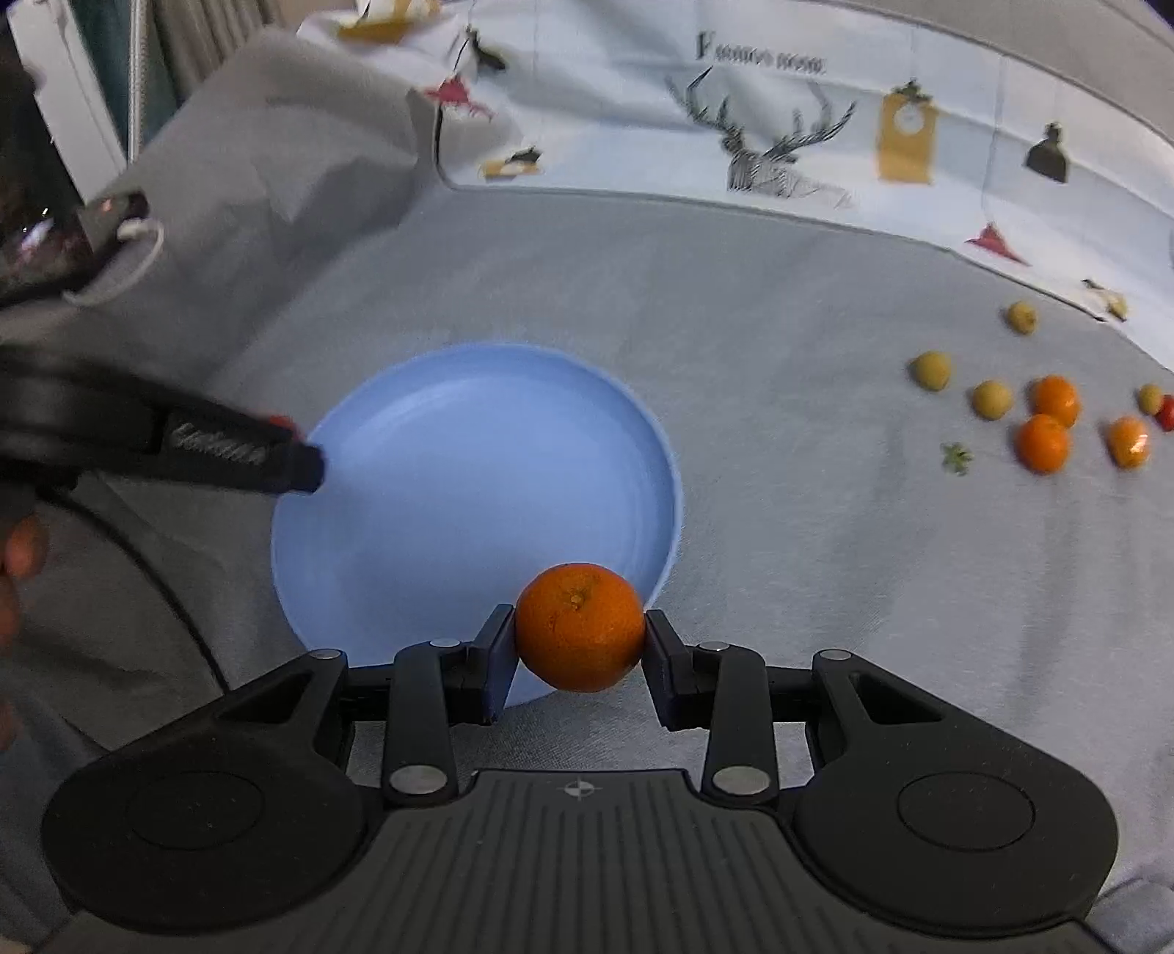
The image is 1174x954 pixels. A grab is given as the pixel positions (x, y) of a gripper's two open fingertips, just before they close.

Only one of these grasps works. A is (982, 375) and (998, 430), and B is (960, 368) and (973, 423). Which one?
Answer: A

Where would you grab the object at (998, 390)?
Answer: [[954, 398], [1027, 404]]

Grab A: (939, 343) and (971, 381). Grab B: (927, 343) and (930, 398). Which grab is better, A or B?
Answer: B

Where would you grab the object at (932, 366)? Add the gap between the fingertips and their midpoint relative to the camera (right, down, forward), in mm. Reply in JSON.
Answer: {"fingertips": [[905, 352], [960, 390]], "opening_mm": 46, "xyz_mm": [229, -80, 300]}

